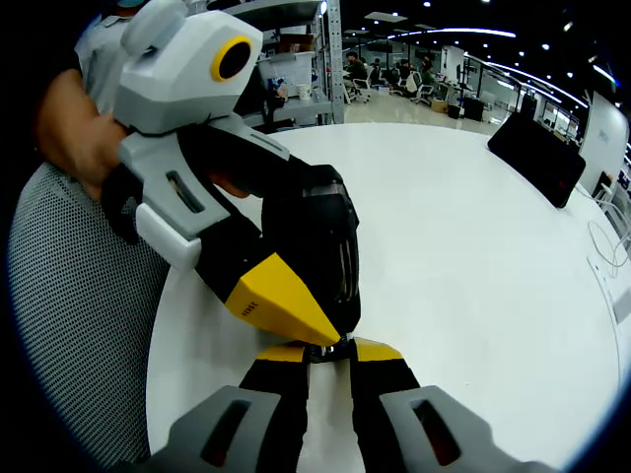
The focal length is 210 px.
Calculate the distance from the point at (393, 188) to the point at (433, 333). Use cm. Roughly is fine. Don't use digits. seventeen centimetres
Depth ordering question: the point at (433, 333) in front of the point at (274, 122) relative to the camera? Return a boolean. true
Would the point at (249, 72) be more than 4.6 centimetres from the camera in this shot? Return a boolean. true
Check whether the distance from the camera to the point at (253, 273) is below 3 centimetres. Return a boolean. false
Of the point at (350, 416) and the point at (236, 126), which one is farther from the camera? the point at (236, 126)
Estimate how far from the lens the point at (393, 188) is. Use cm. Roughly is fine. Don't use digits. twenty-three centimetres
